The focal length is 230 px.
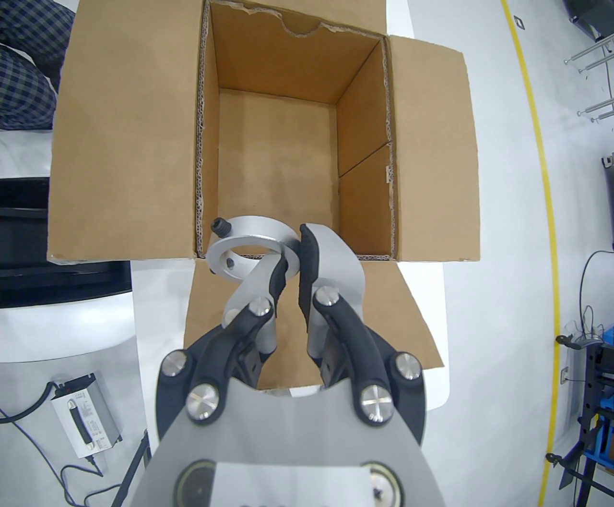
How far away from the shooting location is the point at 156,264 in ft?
1.20

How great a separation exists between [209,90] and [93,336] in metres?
0.65

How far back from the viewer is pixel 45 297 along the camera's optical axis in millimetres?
524

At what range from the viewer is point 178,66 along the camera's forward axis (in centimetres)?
22.3

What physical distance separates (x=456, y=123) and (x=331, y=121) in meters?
0.22

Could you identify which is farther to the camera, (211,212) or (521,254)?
(521,254)

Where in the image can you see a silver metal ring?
(255, 226)

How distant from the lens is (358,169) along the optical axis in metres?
0.36

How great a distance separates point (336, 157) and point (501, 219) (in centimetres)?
169.2

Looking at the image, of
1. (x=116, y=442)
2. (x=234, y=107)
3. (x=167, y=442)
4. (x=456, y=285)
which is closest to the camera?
(x=167, y=442)

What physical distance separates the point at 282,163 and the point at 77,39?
288 millimetres

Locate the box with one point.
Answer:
[274, 144]

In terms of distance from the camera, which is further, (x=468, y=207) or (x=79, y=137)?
(x=468, y=207)

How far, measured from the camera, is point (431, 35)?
142.5 cm

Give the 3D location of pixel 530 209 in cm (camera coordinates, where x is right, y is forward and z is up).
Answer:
(176.3, 158.5, 28.4)

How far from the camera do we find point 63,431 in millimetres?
773

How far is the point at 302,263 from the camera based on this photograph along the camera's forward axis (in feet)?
0.37

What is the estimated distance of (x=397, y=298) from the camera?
9.50 inches

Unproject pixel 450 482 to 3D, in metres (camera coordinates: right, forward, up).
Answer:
(0.929, 1.224, -1.420)
